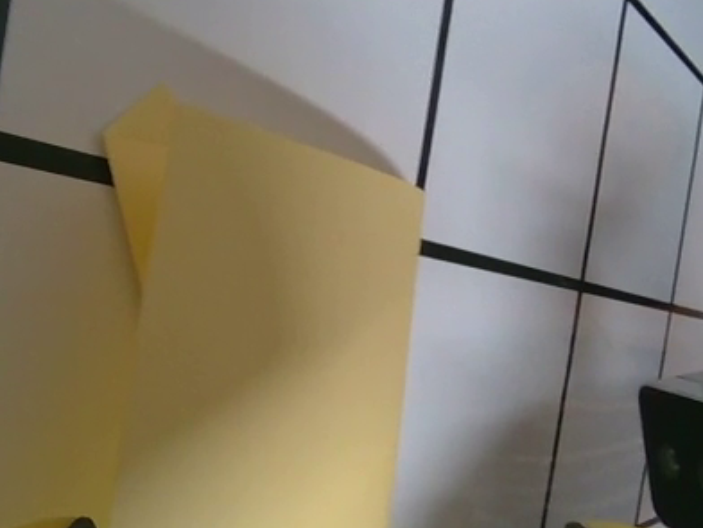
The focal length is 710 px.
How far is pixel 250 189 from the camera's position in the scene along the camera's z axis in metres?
0.10

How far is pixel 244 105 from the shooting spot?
0.413 feet

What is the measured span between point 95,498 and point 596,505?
0.733ft

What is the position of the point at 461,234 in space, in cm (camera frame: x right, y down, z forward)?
(2.8, -0.7, 18.4)

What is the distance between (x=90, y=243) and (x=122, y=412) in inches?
1.10

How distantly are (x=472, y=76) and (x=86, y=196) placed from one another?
4.28 inches

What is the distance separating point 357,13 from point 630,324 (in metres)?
0.19

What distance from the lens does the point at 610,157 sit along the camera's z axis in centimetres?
25.1

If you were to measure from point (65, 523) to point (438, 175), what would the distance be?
118 millimetres

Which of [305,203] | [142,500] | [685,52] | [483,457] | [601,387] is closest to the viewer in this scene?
[142,500]

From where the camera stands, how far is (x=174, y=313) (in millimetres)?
95

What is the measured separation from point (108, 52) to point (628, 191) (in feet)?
0.70

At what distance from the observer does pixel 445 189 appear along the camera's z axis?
176 millimetres

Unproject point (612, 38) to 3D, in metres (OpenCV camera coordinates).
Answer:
(0.086, -0.074, 0.242)

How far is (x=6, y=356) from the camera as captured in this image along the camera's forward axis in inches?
3.82

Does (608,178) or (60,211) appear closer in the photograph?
(60,211)

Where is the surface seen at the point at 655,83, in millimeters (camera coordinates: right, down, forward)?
(115, -68, 276)

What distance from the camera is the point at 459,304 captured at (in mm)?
186

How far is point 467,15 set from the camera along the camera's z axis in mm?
176

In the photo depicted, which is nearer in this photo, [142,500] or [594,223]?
[142,500]

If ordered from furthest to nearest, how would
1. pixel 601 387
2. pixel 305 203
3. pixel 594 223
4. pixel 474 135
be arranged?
pixel 601 387
pixel 594 223
pixel 474 135
pixel 305 203

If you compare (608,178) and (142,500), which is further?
(608,178)

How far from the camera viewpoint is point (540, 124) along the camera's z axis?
21.0cm
